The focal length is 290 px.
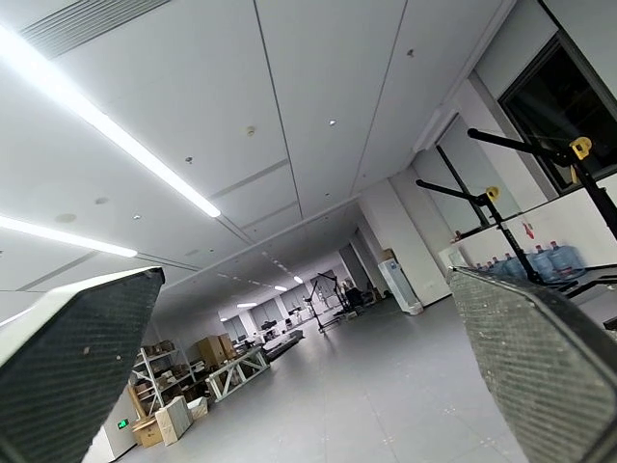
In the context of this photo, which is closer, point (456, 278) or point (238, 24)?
point (456, 278)

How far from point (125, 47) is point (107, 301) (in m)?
2.006

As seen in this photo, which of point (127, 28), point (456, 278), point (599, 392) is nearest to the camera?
point (599, 392)

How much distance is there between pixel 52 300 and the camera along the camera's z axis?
0.220 ft

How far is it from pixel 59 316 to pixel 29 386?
1.4cm

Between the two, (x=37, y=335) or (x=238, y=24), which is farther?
(x=238, y=24)

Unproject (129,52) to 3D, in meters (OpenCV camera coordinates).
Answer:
(-0.943, -1.055, 1.542)

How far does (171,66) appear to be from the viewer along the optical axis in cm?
170.7

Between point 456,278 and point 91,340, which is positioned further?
point 456,278

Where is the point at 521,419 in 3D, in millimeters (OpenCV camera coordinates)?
(50, 39, 69)

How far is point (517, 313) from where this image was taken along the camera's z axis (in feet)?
0.219

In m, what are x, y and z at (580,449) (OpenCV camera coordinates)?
(0.052, 0.038, 0.055)

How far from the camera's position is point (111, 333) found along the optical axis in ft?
0.249

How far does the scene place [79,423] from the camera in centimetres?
6.9

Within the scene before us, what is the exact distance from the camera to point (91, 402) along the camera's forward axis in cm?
7.2

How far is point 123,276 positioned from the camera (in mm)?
83

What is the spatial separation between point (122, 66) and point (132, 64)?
1.99 inches

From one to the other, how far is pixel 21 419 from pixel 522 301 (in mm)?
106

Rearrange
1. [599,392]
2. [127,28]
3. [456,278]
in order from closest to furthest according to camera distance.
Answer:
[599,392] < [456,278] < [127,28]

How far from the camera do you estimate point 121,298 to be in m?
0.079

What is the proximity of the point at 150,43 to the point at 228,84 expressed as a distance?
530 millimetres

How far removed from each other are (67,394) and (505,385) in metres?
0.104

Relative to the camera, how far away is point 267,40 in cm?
179.8
